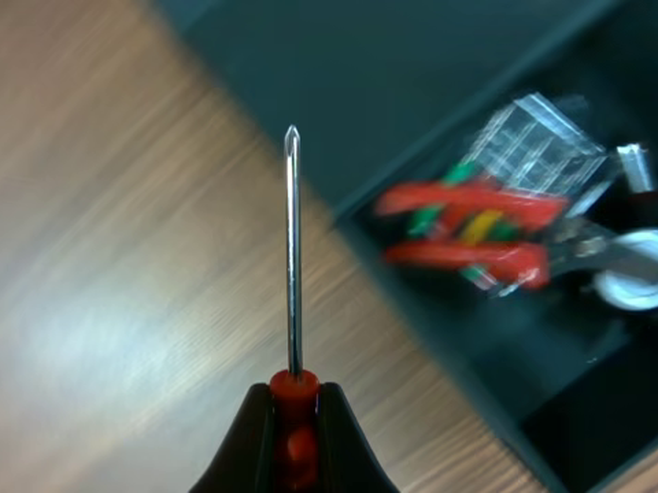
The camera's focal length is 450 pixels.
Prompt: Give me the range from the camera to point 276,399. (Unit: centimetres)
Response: I'd say 8.4cm.

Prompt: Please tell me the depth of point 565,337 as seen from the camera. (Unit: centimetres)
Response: Roughly 29.5cm.

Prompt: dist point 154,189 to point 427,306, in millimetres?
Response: That's roughly 197mm.

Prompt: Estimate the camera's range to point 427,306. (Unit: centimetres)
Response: Close to 29.4cm.

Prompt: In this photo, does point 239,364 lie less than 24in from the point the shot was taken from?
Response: Yep

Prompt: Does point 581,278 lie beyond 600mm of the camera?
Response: Nope

